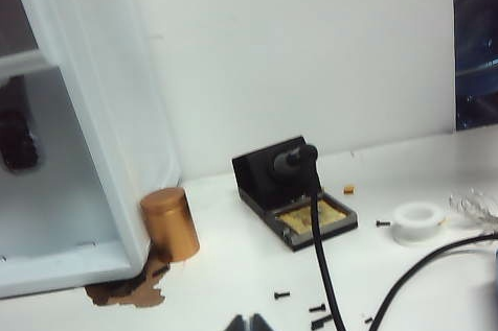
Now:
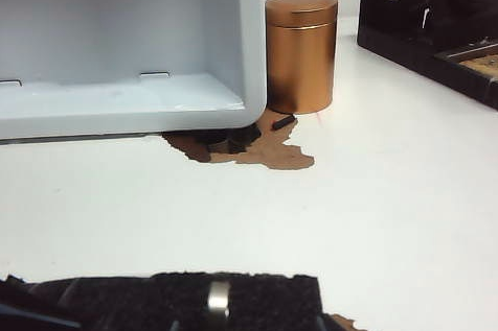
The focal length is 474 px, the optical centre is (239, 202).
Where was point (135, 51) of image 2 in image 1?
[72, 233]
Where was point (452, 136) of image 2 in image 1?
[254, 273]
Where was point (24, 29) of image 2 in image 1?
[4, 228]
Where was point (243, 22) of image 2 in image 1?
[114, 223]
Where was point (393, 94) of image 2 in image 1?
[237, 242]
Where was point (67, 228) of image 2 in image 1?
out of view
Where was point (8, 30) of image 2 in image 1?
out of view
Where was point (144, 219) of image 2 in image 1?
out of view
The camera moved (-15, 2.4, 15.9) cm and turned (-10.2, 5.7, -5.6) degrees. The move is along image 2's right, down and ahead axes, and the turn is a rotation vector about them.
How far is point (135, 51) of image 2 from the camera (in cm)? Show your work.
Same point in image 1: (72, 233)
Lens distortion: small
Corrected for the turn = (72, 233) rotated by (10.2, -5.7, 5.6) degrees = (17, 128)
Disparity in x = 17 - 135 = -118 px
Pixels from centre = 17 - 239 = -222 px
Depth = (focal length × move right - pixels from centre × move ahead) / disparity = (474 × (-15) - (-222) × 15.9) / (-118) = (-7110 - (-3529.8)) / (-118) = -3580.2 / (-118) = 30.3 cm
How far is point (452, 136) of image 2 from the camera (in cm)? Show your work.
Same point in image 1: (254, 273)
Lens distortion: small
Corrected for the turn = (254, 273) rotated by (10.2, -5.7, 5.6) degrees = (204, 187)
Disparity in x = 204 - 452 = -248 px
Pixels from centre = 204 - 239 = -35 px
Depth = (focal length × move right - pixels from centre × move ahead) / disparity = (474 × (-15) - (-35) × 15.9) / (-248) = (-7110 - (-556.5)) / (-248) = -6553.5 / (-248) = 26.4 cm
